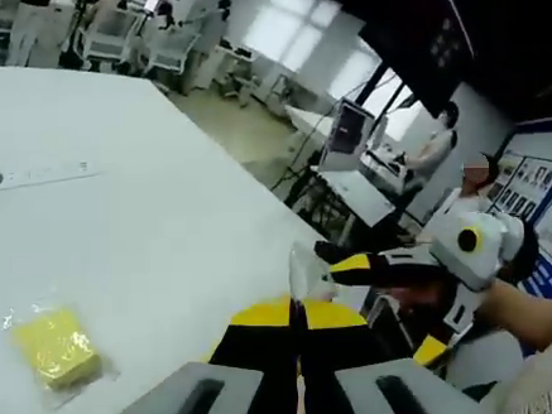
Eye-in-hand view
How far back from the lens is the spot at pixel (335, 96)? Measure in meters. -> 4.260
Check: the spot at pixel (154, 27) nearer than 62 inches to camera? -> Nope.
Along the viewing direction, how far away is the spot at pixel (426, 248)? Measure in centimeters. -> 25.6
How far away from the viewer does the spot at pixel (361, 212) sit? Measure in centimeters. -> 77.2
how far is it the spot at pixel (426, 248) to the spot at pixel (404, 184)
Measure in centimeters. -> 213.6
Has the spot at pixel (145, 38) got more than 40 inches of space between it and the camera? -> Yep.
